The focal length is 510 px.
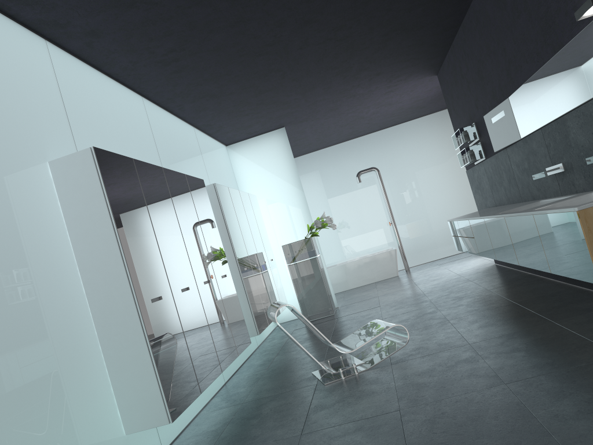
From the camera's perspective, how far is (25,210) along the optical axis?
3.59 meters

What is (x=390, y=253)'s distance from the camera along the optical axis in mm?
12680

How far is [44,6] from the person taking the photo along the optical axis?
409cm

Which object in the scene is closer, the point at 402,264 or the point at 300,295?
the point at 300,295

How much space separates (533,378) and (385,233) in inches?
405

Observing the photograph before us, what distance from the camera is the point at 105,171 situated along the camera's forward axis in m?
4.06

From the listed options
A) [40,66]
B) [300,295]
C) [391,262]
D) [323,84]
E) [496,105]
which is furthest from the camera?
[391,262]

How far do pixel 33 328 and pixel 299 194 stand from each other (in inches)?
288

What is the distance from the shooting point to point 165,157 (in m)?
6.71

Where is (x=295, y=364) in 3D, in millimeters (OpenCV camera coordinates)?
(-18, 1612, 6318)

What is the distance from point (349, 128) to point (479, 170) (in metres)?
4.35

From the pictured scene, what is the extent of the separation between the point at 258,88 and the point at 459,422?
5688mm

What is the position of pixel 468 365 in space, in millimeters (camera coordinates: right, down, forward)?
(1456, 1115, 4353)

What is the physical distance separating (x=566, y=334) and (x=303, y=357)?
3.23 metres

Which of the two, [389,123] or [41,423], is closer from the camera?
[41,423]

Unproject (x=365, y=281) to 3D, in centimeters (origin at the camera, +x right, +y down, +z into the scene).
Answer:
(172, 118, 1277)

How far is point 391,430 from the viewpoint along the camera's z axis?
11.4 feet

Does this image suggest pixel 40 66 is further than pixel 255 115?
No

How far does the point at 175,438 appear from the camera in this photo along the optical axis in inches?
186

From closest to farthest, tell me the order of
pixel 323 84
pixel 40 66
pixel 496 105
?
pixel 40 66, pixel 496 105, pixel 323 84

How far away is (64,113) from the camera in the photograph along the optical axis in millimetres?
4506

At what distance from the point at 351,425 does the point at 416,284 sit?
6.79m

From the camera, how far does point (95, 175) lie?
397 centimetres
